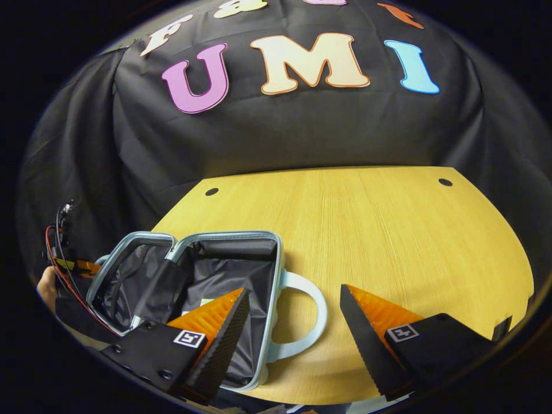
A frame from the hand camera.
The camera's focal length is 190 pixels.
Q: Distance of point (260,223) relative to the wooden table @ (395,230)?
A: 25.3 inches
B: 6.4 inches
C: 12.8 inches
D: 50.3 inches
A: C
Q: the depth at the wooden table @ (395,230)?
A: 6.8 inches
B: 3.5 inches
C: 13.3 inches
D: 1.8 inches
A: C
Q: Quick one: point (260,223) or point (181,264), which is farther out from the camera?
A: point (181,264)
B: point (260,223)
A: B
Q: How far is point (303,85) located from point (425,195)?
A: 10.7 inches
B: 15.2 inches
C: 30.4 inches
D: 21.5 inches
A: D
